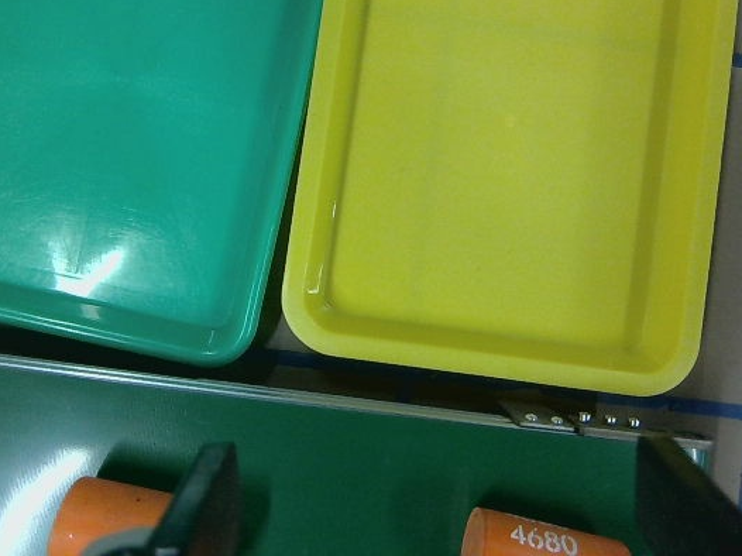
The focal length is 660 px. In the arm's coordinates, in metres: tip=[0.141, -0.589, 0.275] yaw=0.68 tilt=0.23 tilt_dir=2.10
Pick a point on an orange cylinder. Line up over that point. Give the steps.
Orange cylinder: pixel (495, 534)
Where the gripper would land: (391, 356)
Error right in the image ≈ 0.051 m
Error up in the image ≈ -0.088 m
Image right, in the arm's axes = (cos(yaw), sin(yaw)) = (cos(0.68), sin(0.68)) = (0.778, 0.629)
Image up, in the arm's axes = (-sin(yaw), cos(yaw)) = (-0.629, 0.778)
Move = error right × image right + error up × image up = 0.051 × (0.778, 0.629) + (-0.088) × (-0.629, 0.778) = (0.095, -0.036) m
Goal = tip + move = (0.141, -0.589) + (0.095, -0.036) = (0.236, -0.625) m
Length of the move = √(0.095² + (-0.036)²) = 0.102 m
Already lined up (within 0.02 m)? 0.102 ≥ 0.02, so no
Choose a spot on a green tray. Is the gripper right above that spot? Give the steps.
Green tray: pixel (124, 23)
Where the gripper would land: (391, 356)
Error right in the image ≈ -0.173 m
Error up in the image ≈ 0.221 m
Image right, in the arm's axes = (cos(yaw), sin(yaw)) = (cos(0.68), sin(0.68)) = (0.778, 0.629)
Image up, in the arm's axes = (-sin(yaw), cos(yaw)) = (-0.629, 0.778)
Move = error right × image right + error up × image up = -0.173 × (0.778, 0.629) + 0.221 × (-0.629, 0.778) = (-0.274, 0.063) m
Goal = tip + move = (0.141, -0.589) + (-0.274, 0.063) = (-0.133, -0.526) m
Length of the move = √((-0.274)² + 0.063²) = 0.281 m
Lined up (within 0.02 m)? 0.281 ≥ 0.02, so no
